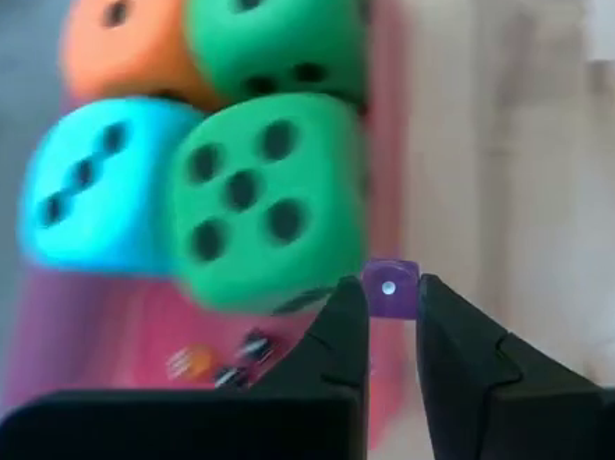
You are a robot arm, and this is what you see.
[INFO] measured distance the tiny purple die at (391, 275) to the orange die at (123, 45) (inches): 8
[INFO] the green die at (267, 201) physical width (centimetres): 8
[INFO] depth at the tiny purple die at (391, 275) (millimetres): 102
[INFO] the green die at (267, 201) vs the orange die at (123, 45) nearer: green die
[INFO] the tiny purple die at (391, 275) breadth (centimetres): 1
